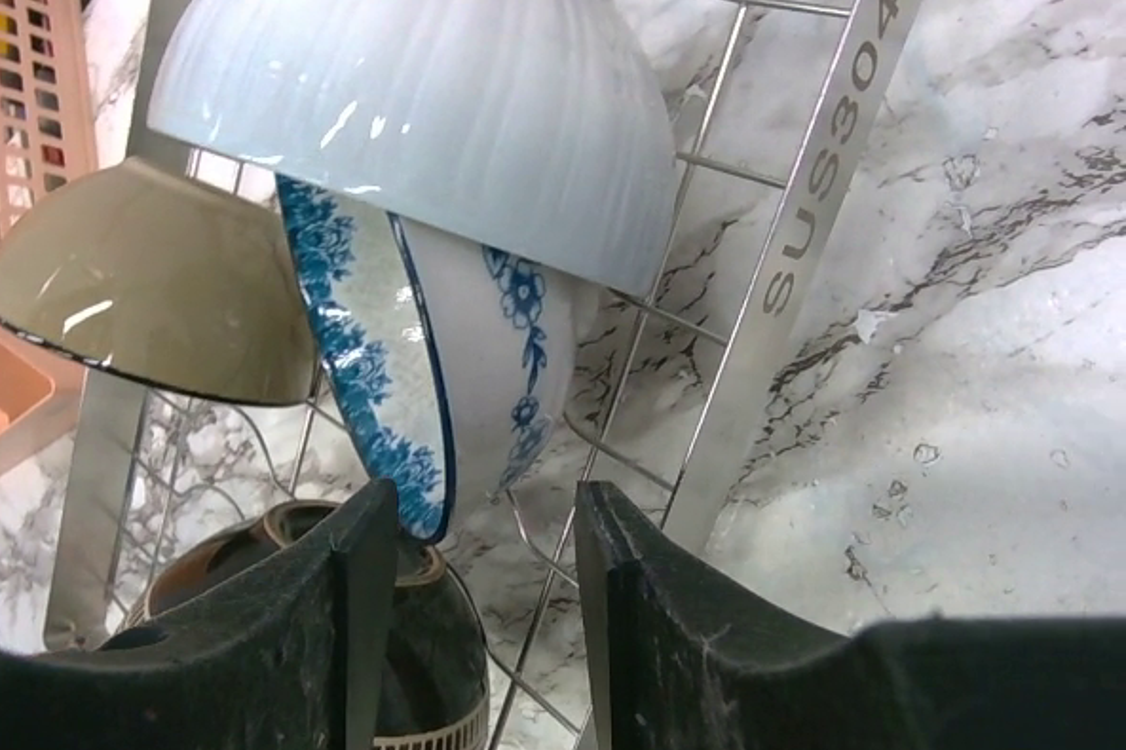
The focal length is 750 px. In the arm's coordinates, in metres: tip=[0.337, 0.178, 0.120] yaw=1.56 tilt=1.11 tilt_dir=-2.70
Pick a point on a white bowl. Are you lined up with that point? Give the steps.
White bowl: at (462, 86)
Where the gripper would land if lowered straight down: (487, 493)
Offset right in the picture ≈ 0.019 m, ignoring height (the point only appears left of the landing spot because of the viewpoint)
Offset up in the picture ≈ 0.067 m
Picture right, in the arm's axes = (cos(yaw), sin(yaw)) = (cos(1.56), sin(1.56)) = (0.011, 1.000)
Picture up, in the arm's axes = (-sin(yaw), cos(yaw)) = (-1.000, 0.011)
Move = offset right · picture right + offset up · picture up = 0.019 · (0.011, 1.000) + 0.067 · (-1.000, 0.011) = (-0.067, 0.020) m
New position = tip + move = (0.337, 0.178) + (-0.067, 0.020) = (0.270, 0.198) m
Distance to move = √((-0.067)² + 0.020²) = 0.070 m
Lined up (within 0.02 m)? 0.070 ≥ 0.02, so no
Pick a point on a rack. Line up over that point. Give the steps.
Rack: at (874, 19)
Where the gripper would land if lowered straight down: (487, 493)
Offset right in the picture ≈ 0.066 m
Offset up in the picture ≈ 0.088 m
Picture right, in the arm's axes = (cos(yaw), sin(yaw)) = (cos(1.56), sin(1.56)) = (0.011, 1.000)
Picture up, in the arm's axes = (-sin(yaw), cos(yaw)) = (-1.000, 0.011)
Move = offset right · picture right + offset up · picture up = 0.066 · (0.011, 1.000) + 0.088 · (-1.000, 0.011) = (-0.087, 0.067) m
New position = tip + move = (0.337, 0.178) + (-0.087, 0.067) = (0.250, 0.245) m
Distance to move = √((-0.087)² + 0.067²) = 0.110 m
Lined up already (within 0.02 m)? 0.110 ≥ 0.02, so no
